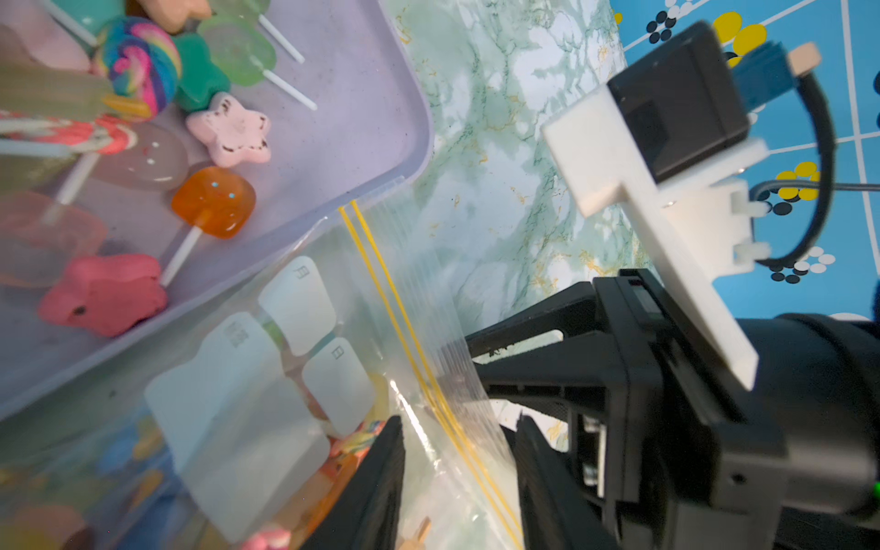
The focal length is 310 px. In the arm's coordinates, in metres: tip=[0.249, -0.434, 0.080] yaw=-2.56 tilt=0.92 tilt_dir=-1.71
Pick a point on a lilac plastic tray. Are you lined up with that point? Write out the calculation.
Lilac plastic tray: pixel (346, 147)
Going straight down, the gripper lands at: (455, 432)
Error right in the image ≈ -0.018 m
Error up in the image ≈ 0.106 m
Image right, in the arm's axes = (cos(yaw), sin(yaw)) = (cos(-2.56), sin(-2.56)) = (-0.836, -0.549)
Image up, in the arm's axes = (-sin(yaw), cos(yaw)) = (0.549, -0.836)
Move = error right × image right + error up × image up = -0.018 × (-0.836, -0.549) + 0.106 × (0.549, -0.836) = (0.073, -0.079) m
Target = tip + move = (0.249, -0.434) + (0.073, -0.079) = (0.322, -0.513) m
Length of the move = √(0.073² + (-0.079)²) = 0.108 m
Lined up (within 0.02 m)? 0.108 ≥ 0.02, so no
